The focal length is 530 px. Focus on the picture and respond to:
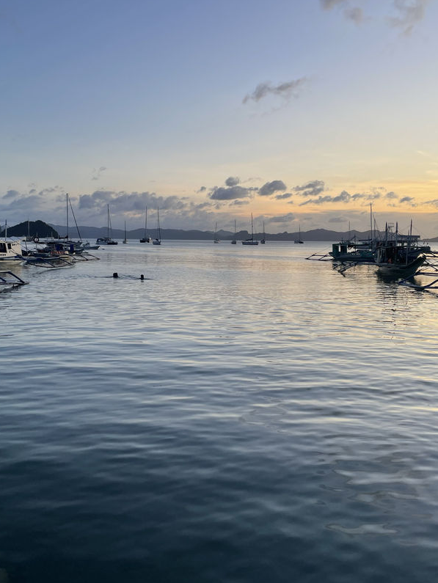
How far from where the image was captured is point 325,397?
48.5ft

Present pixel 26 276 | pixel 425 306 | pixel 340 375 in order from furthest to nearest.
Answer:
1. pixel 26 276
2. pixel 425 306
3. pixel 340 375

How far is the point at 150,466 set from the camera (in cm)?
979

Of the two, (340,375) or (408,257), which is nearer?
(340,375)

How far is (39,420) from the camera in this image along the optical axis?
12.4 metres

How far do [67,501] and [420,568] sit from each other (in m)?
5.11

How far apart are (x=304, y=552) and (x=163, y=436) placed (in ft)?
16.6

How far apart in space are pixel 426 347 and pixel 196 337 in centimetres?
1029

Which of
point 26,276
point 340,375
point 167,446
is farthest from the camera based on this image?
point 26,276

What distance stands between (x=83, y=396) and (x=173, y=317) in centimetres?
1779

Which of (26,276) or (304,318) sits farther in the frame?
(26,276)

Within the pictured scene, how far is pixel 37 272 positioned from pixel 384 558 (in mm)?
72865

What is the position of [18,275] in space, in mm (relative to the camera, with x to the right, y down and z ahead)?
(-25493, -2042, 67744)

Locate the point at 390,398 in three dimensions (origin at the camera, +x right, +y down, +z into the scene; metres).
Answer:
(4.77, 2.98, 14.83)

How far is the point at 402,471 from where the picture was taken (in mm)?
9653

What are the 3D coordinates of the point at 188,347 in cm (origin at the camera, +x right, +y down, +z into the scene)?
(-129, 237, 2233)

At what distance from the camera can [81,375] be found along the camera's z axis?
17.1 metres

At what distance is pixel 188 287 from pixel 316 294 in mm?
12884

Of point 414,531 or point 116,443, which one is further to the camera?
point 116,443

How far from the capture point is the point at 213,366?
18.7 metres

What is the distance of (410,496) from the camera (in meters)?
8.59

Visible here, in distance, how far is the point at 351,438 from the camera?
11.4m

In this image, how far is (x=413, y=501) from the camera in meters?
8.41
